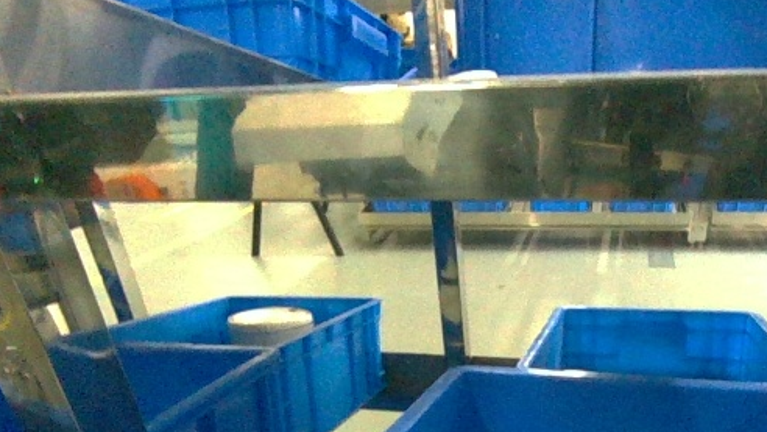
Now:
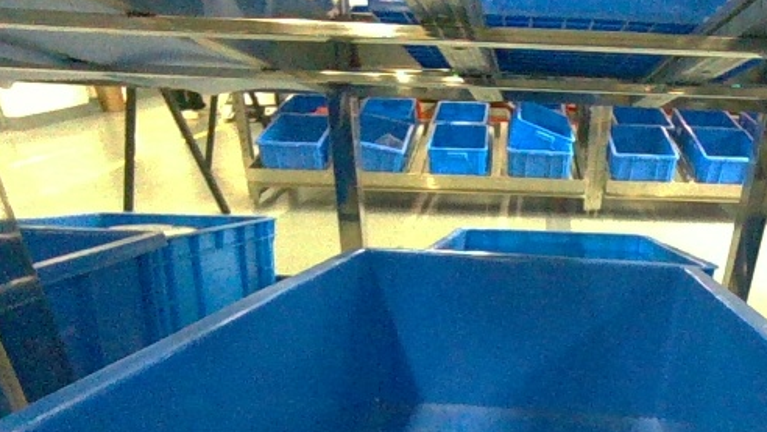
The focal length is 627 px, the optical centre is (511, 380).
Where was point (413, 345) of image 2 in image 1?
out of view
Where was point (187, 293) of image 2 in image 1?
[300, 391]
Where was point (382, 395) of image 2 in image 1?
out of view
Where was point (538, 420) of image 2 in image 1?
out of view
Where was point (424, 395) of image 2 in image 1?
out of view
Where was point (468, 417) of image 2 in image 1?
out of view
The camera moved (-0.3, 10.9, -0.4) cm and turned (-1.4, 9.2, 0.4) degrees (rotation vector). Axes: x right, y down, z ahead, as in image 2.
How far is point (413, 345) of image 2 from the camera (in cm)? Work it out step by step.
Match in image 1: out of view, so can't triangulate
Depth by eye ≈ 67.2 cm
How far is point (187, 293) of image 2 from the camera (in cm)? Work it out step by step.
Match in image 1: (300, 391)
Lens distortion: small
With the camera's turn undone = (300, 391) rotated by (1.4, -9.2, -0.4) degrees = (181, 378)
Disparity in y = 378 − 293 = 85 px
Pixels from centre = 378 − 380 = -2 px
Depth = (focal length × move down − pixels from centre × move ahead) / disparity = (627 × 10.9 − (-2) × (-0.4)) / 85 = (6834.3 − 0.8) / 85 = 6833.5 / 85 = 80.4 cm
